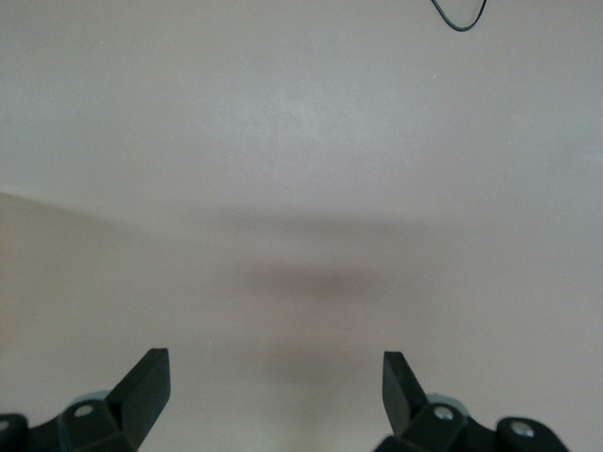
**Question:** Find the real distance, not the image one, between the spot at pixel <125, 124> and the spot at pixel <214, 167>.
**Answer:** 5 inches.

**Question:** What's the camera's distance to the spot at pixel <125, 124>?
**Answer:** 22 inches.

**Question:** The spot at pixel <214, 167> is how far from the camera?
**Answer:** 22 inches.

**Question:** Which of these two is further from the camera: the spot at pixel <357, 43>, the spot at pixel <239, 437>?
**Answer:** The spot at pixel <239, 437>.

